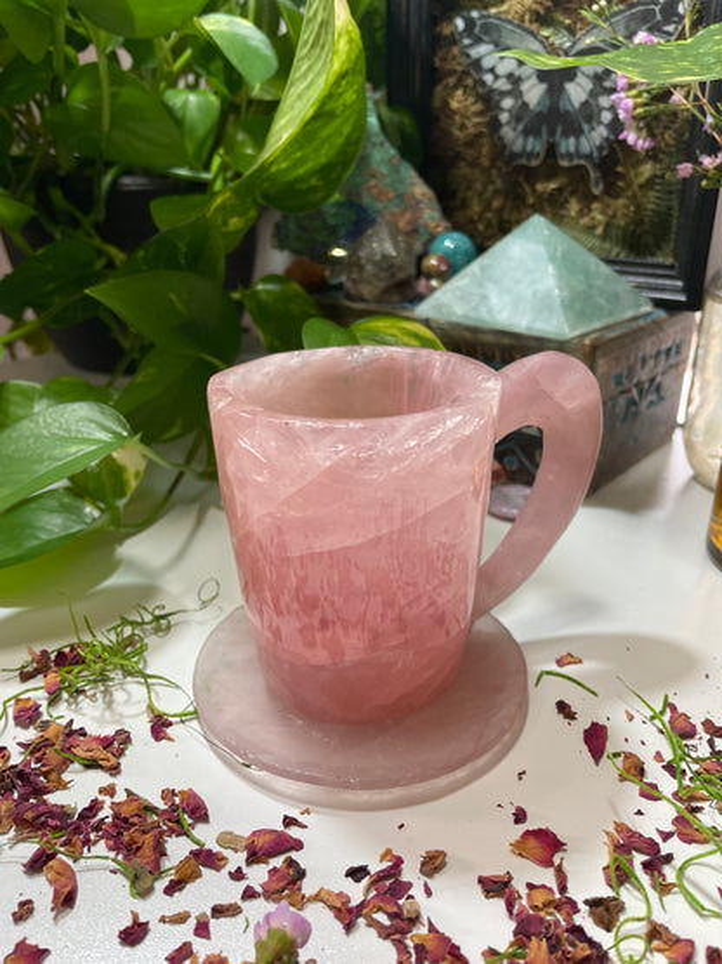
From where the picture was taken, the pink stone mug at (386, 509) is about 31.5 centimeters away.
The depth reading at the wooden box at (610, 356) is 46.1 centimeters.
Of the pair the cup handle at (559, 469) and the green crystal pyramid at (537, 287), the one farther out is the green crystal pyramid.
